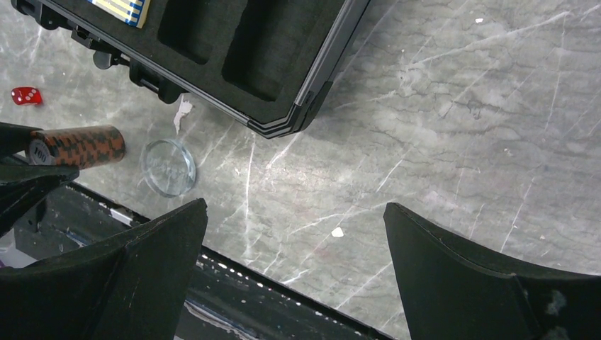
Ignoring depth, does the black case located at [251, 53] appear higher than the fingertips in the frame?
Yes.

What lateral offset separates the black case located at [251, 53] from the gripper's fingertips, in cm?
3.1 cm to the left.

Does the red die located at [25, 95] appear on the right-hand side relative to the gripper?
No.

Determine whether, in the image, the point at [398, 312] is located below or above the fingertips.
Below.

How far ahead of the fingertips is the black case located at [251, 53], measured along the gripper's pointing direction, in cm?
About 10.6 cm.

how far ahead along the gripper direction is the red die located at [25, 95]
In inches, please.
About 7.3 in.

